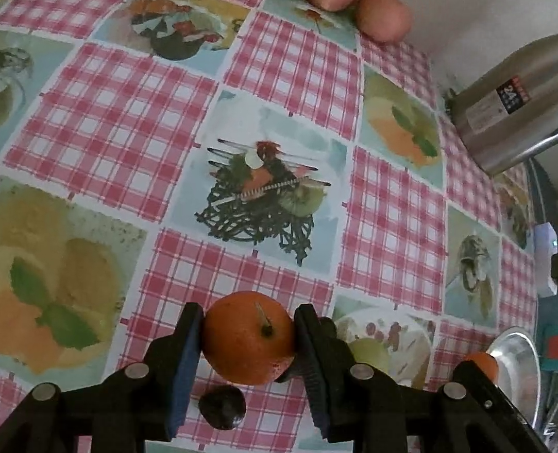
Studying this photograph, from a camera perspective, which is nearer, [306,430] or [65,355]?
[65,355]

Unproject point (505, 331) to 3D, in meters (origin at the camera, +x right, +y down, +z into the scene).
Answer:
(0.231, 0.103, 0.246)

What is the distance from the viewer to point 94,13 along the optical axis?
19.8 centimetres

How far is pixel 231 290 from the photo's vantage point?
189 millimetres

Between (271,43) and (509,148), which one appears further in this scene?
(509,148)

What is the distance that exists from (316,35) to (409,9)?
0.579 feet

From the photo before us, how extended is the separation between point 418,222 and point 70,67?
0.321 meters

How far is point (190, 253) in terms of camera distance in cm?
18.5

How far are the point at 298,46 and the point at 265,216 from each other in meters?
0.182

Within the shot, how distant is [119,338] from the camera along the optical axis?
0.505ft

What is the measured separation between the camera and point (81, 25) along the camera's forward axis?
190 mm

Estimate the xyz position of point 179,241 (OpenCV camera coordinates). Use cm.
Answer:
(-6.0, 0.9, 18.4)

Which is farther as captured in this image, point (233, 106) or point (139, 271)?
point (233, 106)

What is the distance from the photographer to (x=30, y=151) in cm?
15.6

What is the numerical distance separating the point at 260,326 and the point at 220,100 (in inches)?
7.07

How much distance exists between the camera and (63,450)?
0.046 metres

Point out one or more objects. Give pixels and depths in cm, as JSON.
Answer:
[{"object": "dark plum", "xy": [221, 405], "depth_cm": 14.9}]

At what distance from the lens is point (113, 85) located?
0.627 ft
